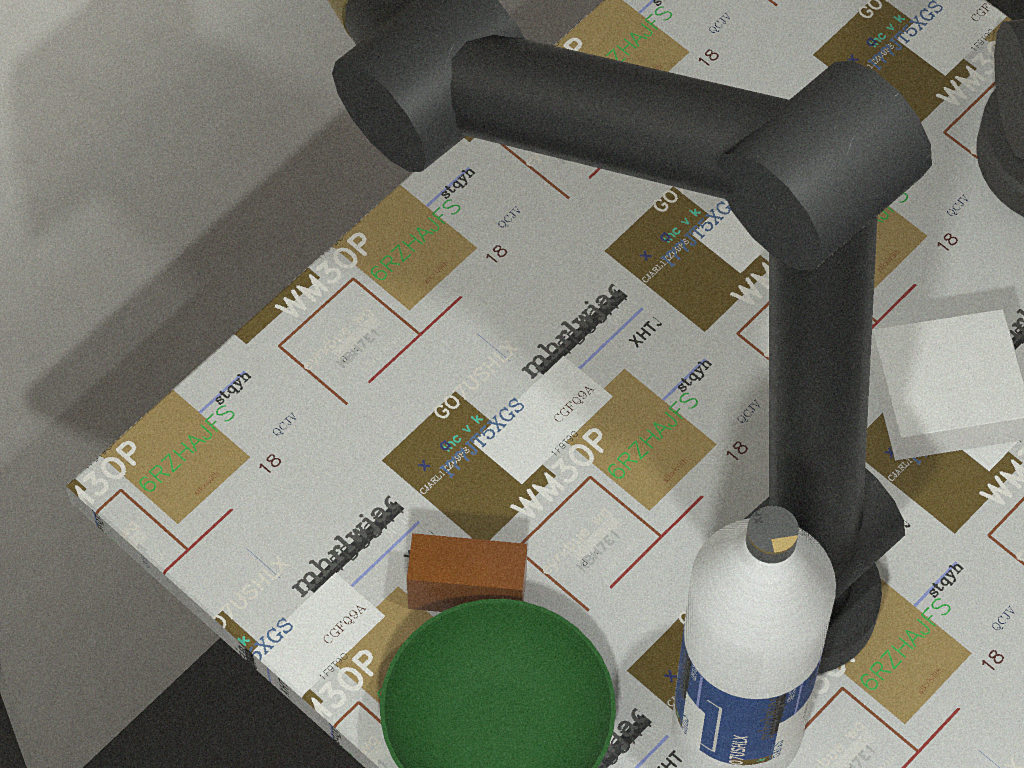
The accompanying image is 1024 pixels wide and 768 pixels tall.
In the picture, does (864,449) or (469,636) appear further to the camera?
(469,636)

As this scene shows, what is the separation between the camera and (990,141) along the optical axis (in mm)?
2362

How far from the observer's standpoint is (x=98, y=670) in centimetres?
302.8

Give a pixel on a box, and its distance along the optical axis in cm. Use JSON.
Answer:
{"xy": [948, 384], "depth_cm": 226.9}

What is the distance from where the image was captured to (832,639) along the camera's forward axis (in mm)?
2184

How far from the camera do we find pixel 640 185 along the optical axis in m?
2.384

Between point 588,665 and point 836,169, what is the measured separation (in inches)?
21.43

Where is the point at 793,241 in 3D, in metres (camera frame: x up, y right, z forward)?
(0.077, 0.151, 1.766)

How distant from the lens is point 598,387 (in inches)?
90.89

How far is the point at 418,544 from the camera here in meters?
2.198

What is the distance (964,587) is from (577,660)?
0.275 meters

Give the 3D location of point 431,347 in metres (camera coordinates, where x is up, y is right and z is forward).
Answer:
(0.026, -0.057, 2.322)

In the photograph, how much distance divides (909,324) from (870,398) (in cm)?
6.0

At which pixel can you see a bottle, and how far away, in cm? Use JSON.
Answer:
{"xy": [752, 643], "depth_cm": 196.4}

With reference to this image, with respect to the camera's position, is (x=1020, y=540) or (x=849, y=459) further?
(x=1020, y=540)

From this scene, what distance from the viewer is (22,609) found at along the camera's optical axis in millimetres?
2801

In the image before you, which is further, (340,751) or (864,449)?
(340,751)

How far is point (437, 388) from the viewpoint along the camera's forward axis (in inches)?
90.85

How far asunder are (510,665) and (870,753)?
247 millimetres
